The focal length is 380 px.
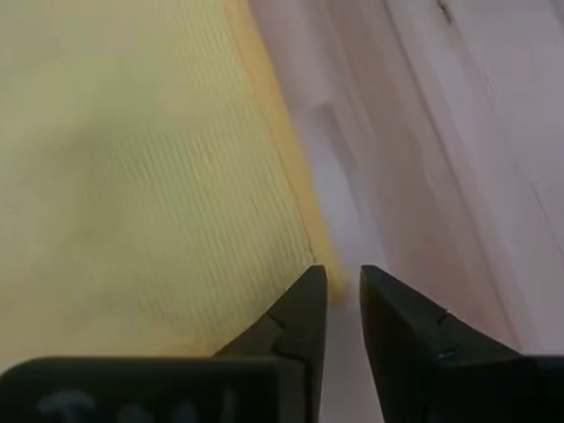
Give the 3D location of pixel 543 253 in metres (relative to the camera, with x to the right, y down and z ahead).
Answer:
(0.092, 0.015, 0.128)

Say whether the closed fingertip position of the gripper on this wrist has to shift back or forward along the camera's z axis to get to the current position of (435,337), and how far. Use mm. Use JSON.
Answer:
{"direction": "back", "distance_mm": 45}

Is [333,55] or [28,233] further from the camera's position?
[333,55]

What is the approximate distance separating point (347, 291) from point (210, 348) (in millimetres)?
43

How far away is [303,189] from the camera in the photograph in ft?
0.397

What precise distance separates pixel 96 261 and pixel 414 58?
126 millimetres

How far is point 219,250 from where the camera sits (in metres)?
0.115

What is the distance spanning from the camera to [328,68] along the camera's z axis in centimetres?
13.2

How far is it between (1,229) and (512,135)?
0.168 m

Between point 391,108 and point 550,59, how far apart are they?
0.249ft

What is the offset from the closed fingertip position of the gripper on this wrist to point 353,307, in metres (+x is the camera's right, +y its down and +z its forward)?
(0.004, 0.010, 0.007)

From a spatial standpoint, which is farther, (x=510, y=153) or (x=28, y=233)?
(x=510, y=153)

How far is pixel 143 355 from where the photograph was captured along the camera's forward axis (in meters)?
0.110

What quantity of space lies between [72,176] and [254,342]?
0.269 ft

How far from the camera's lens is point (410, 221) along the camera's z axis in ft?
0.406

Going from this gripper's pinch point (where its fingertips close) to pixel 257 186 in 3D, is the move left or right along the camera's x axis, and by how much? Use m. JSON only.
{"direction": "left", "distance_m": 0.025}

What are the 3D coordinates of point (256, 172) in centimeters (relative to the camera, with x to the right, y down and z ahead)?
(-0.8, -1.2, 12.1)

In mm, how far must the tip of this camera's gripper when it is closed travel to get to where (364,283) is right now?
11

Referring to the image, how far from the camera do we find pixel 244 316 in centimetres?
11.3

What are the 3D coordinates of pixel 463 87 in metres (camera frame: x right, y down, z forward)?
(0.068, -0.046, 0.138)

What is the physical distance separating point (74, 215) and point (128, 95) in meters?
0.039

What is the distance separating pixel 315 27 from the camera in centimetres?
13.5

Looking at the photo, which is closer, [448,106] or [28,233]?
[28,233]

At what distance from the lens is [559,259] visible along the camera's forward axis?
0.421 ft

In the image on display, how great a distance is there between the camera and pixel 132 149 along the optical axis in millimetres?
117
